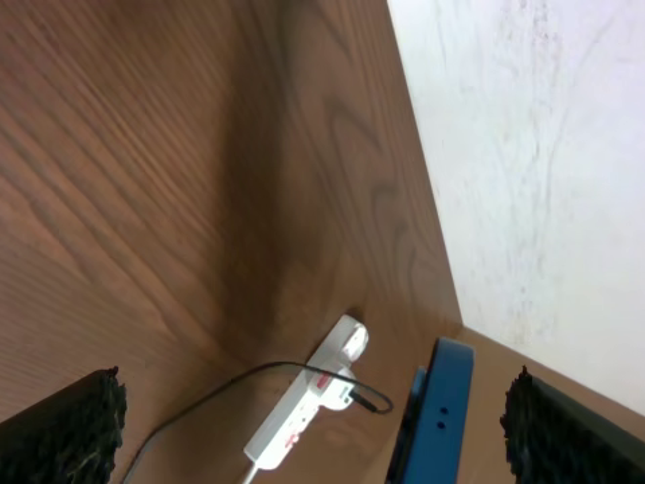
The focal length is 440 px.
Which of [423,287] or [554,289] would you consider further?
[423,287]

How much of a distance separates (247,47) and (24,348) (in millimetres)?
256

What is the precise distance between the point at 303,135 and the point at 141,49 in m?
0.159

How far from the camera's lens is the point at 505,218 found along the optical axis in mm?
561

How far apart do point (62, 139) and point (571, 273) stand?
1.890ft

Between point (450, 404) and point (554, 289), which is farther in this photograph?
point (554, 289)

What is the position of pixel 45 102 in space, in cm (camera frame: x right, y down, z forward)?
(-15.3, -7.7, 23.8)

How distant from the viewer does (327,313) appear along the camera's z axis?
0.537 meters

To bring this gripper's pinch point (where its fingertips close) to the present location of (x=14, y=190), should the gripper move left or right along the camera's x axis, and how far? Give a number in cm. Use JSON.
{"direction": "left", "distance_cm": 17.2}

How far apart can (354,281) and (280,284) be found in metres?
0.136

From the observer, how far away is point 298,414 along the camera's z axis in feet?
1.725

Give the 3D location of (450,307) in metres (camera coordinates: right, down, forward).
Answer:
(0.253, 0.129, 0.864)

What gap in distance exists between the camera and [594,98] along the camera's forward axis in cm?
35.6

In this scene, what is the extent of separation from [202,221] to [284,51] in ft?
0.485

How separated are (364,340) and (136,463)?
298 mm

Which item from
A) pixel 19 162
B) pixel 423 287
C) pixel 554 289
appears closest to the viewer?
pixel 19 162

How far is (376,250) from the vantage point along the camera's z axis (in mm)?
569

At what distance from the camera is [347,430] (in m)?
0.724

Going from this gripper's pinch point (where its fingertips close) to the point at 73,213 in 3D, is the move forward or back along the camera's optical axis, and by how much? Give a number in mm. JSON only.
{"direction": "forward", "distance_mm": 176}

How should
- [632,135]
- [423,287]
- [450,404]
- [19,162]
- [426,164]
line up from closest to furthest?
1. [450,404]
2. [19,162]
3. [632,135]
4. [426,164]
5. [423,287]

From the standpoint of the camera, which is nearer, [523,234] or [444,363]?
[444,363]

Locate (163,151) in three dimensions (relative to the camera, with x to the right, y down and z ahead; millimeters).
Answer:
(-110, -62, 299)

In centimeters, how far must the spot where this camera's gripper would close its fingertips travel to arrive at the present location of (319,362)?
45.8

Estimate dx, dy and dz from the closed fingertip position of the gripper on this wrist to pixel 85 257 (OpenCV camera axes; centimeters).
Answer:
(-15.6, -2.4, 19.2)

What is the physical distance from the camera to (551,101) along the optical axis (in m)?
0.383

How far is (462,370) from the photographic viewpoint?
7.6 cm

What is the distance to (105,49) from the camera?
249 mm
